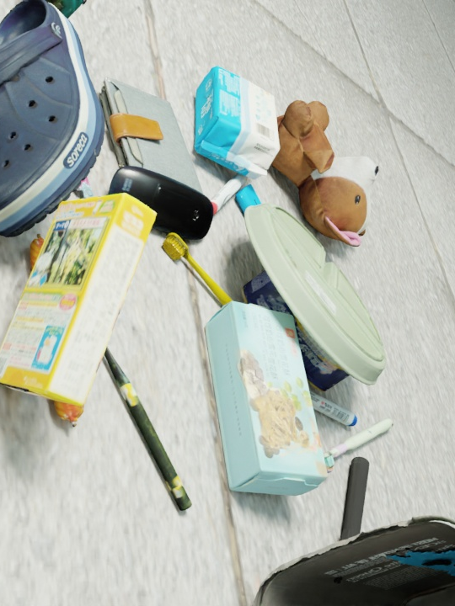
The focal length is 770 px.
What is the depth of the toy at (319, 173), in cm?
101.9
